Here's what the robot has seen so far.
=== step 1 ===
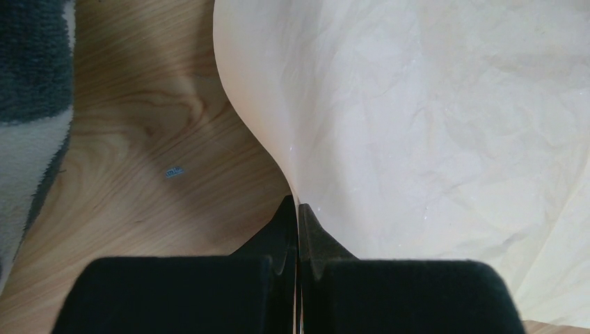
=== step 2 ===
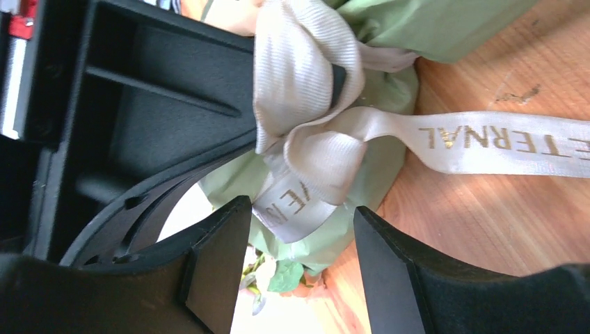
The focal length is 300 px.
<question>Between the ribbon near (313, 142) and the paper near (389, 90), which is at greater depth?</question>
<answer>the paper</answer>
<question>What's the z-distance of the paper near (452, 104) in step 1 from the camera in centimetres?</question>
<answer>15.9 centimetres</answer>
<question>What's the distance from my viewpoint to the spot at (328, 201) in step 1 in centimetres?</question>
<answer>16.6 centimetres</answer>
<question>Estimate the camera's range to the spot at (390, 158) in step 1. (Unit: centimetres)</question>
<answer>16.4 centimetres</answer>
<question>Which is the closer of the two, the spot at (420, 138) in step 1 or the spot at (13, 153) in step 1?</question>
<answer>the spot at (13, 153) in step 1</answer>
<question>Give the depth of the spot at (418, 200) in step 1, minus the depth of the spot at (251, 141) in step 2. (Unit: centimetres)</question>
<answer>8.3 centimetres</answer>
